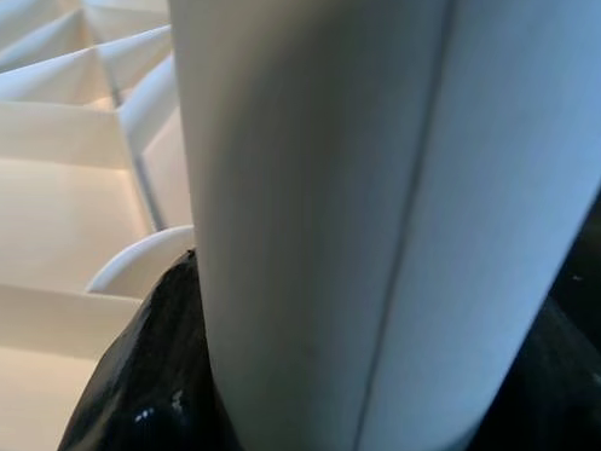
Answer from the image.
(1) What depth does the camera see point <166, 321> at in cm? Reply in plain English.
Solution: From the viewpoint of this photo, point <166, 321> is 6.3 centimetres away.
(2) What depth does the camera see point <97, 91> at in cm? Reply in plain English.
Solution: From the viewpoint of this photo, point <97, 91> is 23.3 centimetres away.
(3) What depth does the camera see point <394, 4> at in cm? Reply in plain English.
Solution: From the viewpoint of this photo, point <394, 4> is 3.9 centimetres away.
(4) What depth does the camera see point <185, 345> at in cm? Reply in plain English.
Solution: From the viewpoint of this photo, point <185, 345> is 6.1 centimetres away.
(5) What depth does the camera see point <258, 408> at in cm? Reply in plain English.
Solution: From the viewpoint of this photo, point <258, 408> is 5.6 centimetres away.
(6) What depth does the camera see point <160, 346> at in cm? Reply in plain English.
Solution: From the viewpoint of this photo, point <160, 346> is 6.1 centimetres away.
